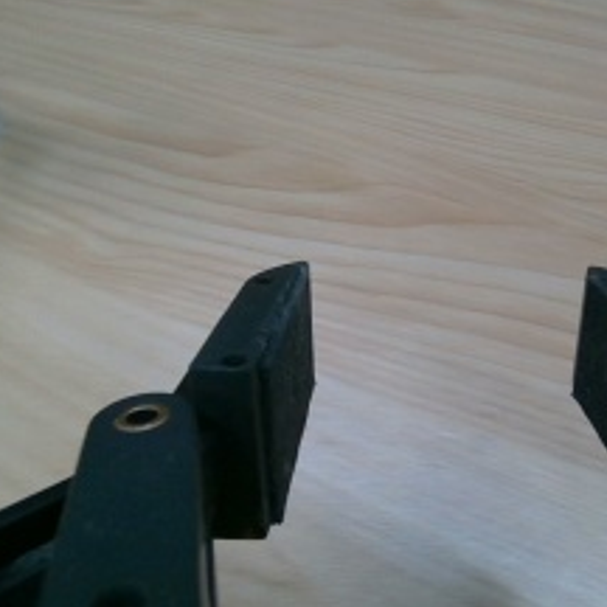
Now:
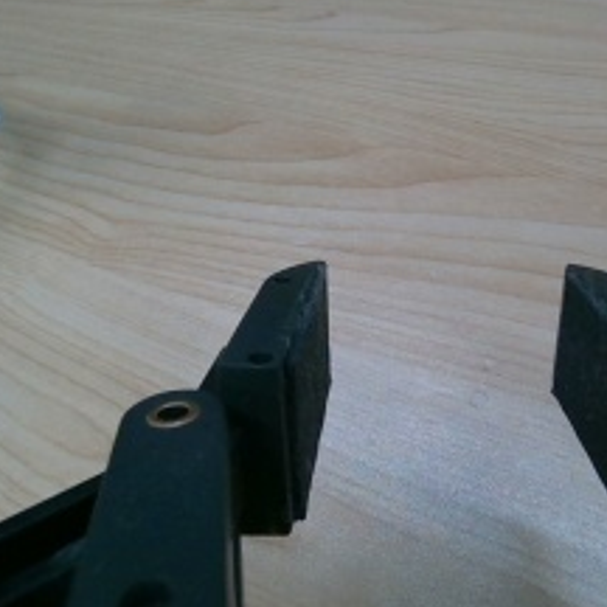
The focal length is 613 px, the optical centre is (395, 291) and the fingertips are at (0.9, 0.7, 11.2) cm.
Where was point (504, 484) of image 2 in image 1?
[508, 532]
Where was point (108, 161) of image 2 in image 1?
[102, 175]
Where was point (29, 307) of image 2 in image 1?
[21, 324]
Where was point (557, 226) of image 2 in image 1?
[553, 277]
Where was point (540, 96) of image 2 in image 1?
[534, 147]
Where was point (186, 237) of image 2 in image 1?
[186, 262]
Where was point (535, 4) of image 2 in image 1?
[527, 54]
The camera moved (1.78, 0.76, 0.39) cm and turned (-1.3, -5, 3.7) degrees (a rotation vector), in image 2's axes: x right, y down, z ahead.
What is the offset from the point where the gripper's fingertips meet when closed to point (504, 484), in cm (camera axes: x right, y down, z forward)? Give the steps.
Match in image 1: (508, 532)
Lens distortion: small
Corrected for the turn = (508, 532) rotated by (1.3, 5, -3.7) degrees = (578, 511)
Disparity in x = 578 - 504 = 74 px
Pixels from centre = 578 - 395 = 183 px
Depth = (focal length * move right - pixels from centre * move ahead) / disparity = (613 * 1.78 - 183 * 0.39) / 74 = (1091.14 - 71.37) / 74 = 1019.77 / 74 = 13.8 cm
Right of the camera = (x - centre x) * depth / focal length = (504 - 395) * 13.8 / 613 = 2.5 cm
Down from the camera = (y - centre y) * depth / focal length = (484 - 291) * 13.8 / 613 = 4.3 cm
Offset = (right, down, depth) - fingertips = (2.5, 4.3, 13.8) - (0.9, 0.7, 11.2) = (1.6, 3.6, 2.6) cm
Is that point where the fingertips would close? no
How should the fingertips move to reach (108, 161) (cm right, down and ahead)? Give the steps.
Match in image 1: (102, 175)
Lens distortion: small
Corrected for the turn = (102, 175) rotated by (1.3, 5, -3.7) degrees = (157, 182)
Disparity in x = 157 - 108 = 49 px
Pixels from centre = 157 - 395 = -238 px
Depth = (focal length * move right - pixels from centre * move ahead) / disparity = (613 * 1.78 - (-238) * 0.39) / 49 = (1091.14 - (-92.82)) / 49 = 1183.96 / 49 = 24.2 cm
Right of the camera = (x - centre x) * depth / focal length = (108 - 395) * 24.2 / 613 = -11.3 cm
Down from the camera = (y - centre y) * depth / focal length = (161 - 291) * 24.2 / 613 = -5.1 cm
Offset = (right, down, depth) - fingertips = (-11.3, -5.1, 24.2) - (0.9, 0.7, 11.2) = (-12.2, -5.8, 13.0) cm
Is that point where the fingertips would close? no
